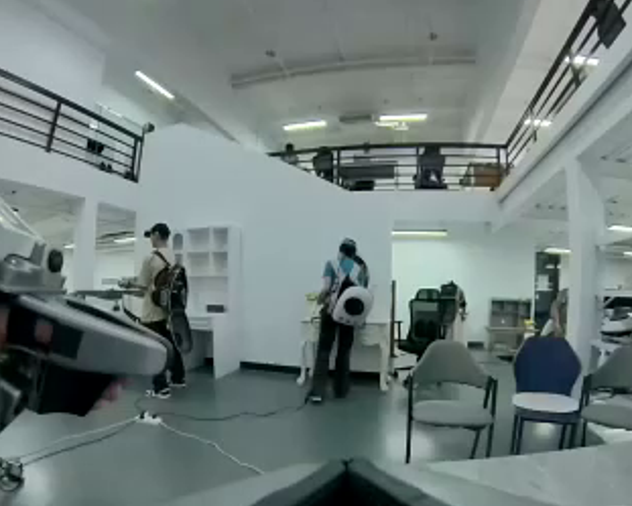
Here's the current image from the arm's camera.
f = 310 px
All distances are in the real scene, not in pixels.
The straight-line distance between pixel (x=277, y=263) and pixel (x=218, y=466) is 2.35 metres.
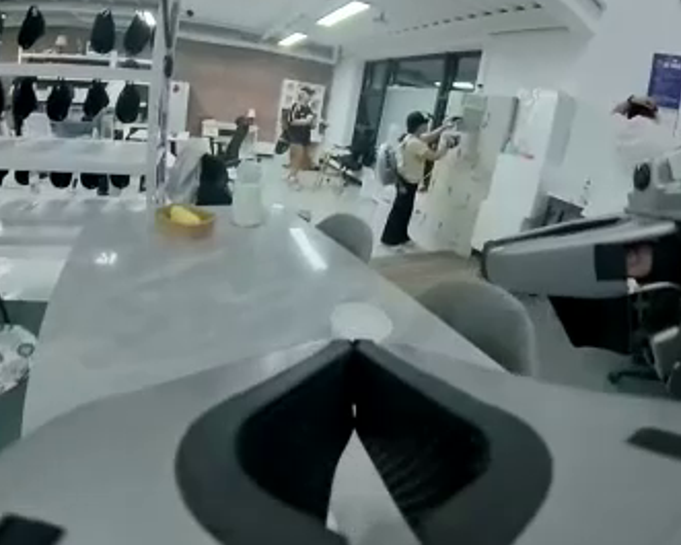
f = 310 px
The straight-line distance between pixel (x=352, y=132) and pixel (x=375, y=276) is 4.81 metres.
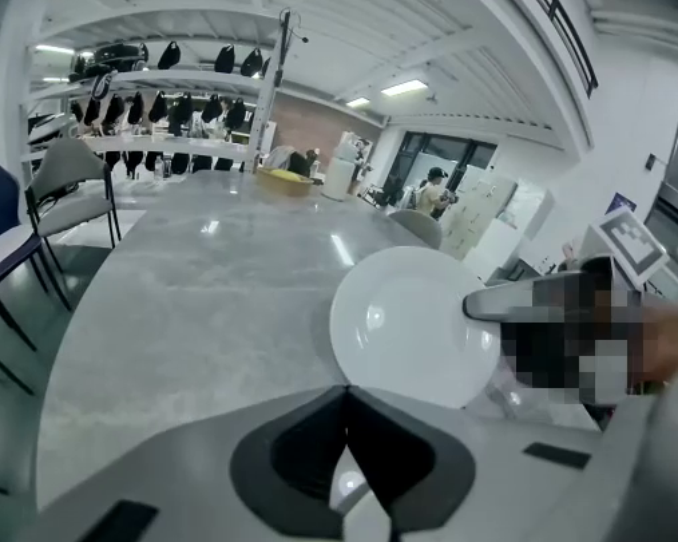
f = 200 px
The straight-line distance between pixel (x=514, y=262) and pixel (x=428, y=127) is 3.74 metres.
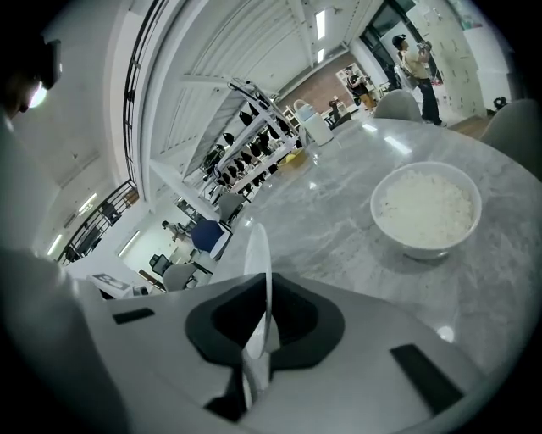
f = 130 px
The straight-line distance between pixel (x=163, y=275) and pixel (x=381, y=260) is 1.76 metres.
